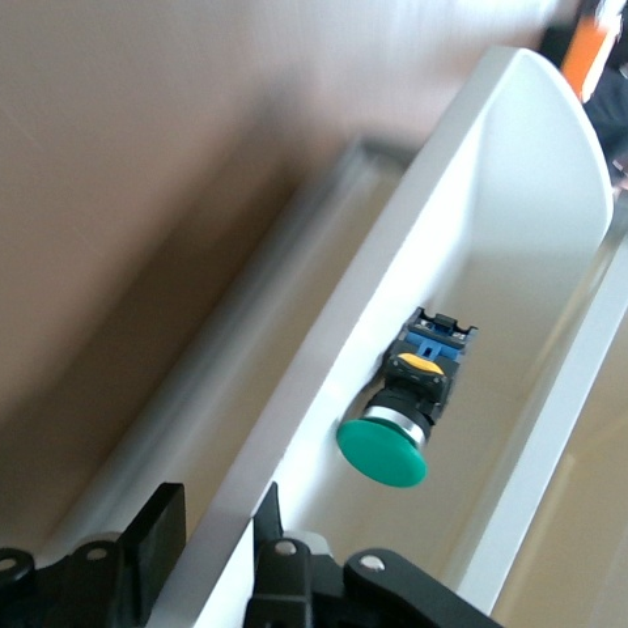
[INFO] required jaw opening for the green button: 36 mm
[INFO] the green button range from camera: 202 mm
